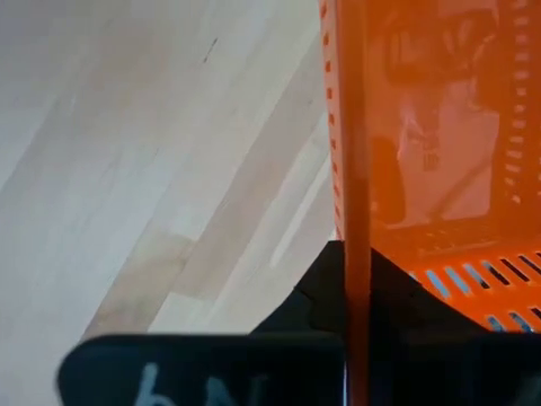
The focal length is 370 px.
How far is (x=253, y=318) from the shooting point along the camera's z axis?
0.385 m

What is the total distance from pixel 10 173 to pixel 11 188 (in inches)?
0.40

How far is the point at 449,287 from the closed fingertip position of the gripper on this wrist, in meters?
0.114

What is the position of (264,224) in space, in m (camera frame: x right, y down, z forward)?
(-0.005, 0.021, 0.359)

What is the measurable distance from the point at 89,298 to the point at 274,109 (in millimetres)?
216

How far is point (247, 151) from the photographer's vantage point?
12.89 inches

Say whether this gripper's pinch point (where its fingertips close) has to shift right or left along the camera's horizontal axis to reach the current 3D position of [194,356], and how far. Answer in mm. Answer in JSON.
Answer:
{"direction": "left", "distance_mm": 27}

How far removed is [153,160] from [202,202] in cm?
5.5

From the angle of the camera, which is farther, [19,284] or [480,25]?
[19,284]

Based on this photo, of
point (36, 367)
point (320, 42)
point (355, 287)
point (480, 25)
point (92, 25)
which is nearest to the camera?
point (355, 287)

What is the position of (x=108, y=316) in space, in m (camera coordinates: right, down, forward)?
(-0.129, 0.091, 0.301)

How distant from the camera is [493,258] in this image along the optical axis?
0.654ft

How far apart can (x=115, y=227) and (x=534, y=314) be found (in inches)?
10.82

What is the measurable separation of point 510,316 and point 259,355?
18.2cm

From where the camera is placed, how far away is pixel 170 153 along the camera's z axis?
29.1 centimetres

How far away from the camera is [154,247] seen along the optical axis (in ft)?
1.003

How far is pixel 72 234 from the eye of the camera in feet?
0.884

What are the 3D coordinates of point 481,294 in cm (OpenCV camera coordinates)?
(11.0, 4.8, 18.0)

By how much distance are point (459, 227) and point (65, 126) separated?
259 millimetres

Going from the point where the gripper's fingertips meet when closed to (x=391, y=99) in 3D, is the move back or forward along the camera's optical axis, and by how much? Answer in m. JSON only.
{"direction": "forward", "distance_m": 0.077}

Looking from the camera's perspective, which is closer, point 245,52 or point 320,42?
point 245,52

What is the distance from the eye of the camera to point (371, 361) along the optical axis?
0.225ft

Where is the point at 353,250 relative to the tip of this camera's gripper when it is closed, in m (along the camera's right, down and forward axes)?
(-0.002, -0.008, -0.031)

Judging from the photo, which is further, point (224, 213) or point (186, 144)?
point (224, 213)

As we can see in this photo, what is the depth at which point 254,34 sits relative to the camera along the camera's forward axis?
301 millimetres

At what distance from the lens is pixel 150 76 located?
26.8cm

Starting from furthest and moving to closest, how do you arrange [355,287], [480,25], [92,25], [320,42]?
[320,42] > [92,25] > [480,25] > [355,287]
